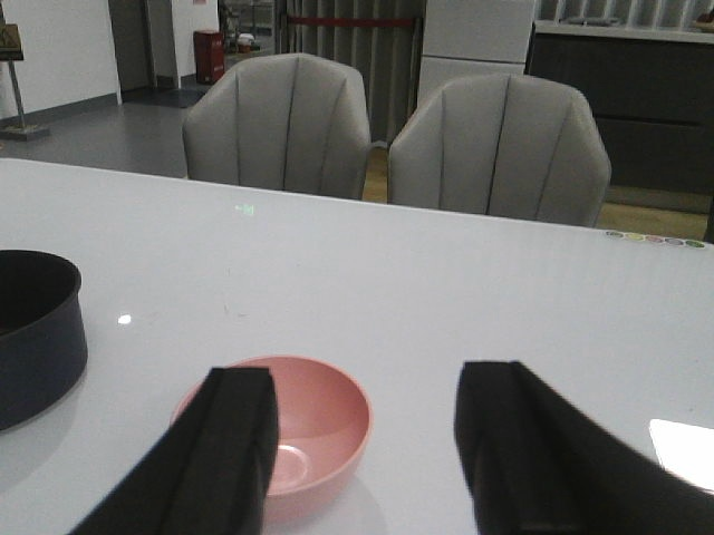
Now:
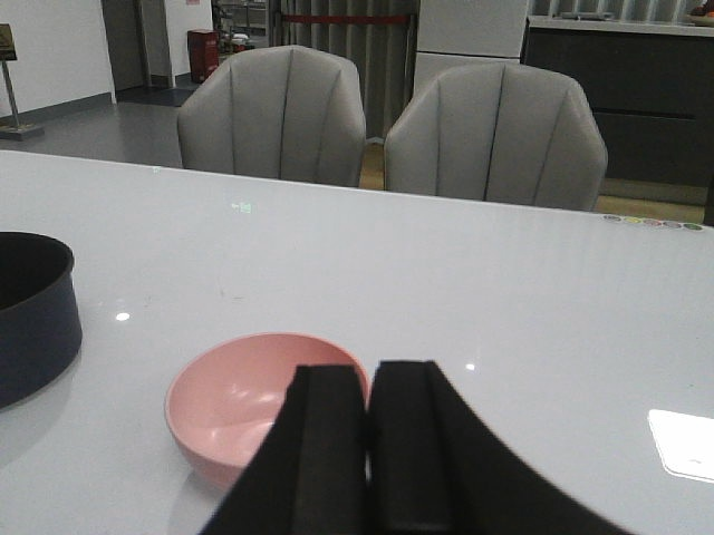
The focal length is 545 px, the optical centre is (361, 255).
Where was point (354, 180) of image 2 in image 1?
[358, 189]
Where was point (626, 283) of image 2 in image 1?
[627, 303]
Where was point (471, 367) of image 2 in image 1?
hidden
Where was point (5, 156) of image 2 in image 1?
[11, 164]
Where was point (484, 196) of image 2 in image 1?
[487, 208]
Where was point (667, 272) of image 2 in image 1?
[669, 292]
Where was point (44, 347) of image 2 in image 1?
[50, 368]
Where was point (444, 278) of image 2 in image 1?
[446, 296]
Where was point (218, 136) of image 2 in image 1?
[223, 143]
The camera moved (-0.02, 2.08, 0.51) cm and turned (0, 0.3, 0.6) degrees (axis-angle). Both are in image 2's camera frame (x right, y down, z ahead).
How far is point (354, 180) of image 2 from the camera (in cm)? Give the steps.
Match in image 1: (358, 189)
Lens distortion: small
With the camera's turn undone = (358, 189) rotated by (0, -0.3, -0.6) degrees = (354, 189)
Shift in y = 189 - 180 = 9 px, too small to triangulate
Depth by eye: about 129.7 cm
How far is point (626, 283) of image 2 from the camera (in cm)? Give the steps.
Match in image 1: (627, 303)
Lens distortion: small
With the camera's turn undone = (627, 303) rotated by (0, -0.3, -0.6) degrees = (624, 300)
Shift in y = 300 - 283 = 17 px
Pixels from centre = 300 - 255 = 45 px
Depth = (focal length * move down - pixels from centre * move ahead) / shift = (545 * 2.08 - 45 * 0.51) / 17 = (1133.6 - 22.95) / 17 = 1110.65 / 17 = 65.3 cm
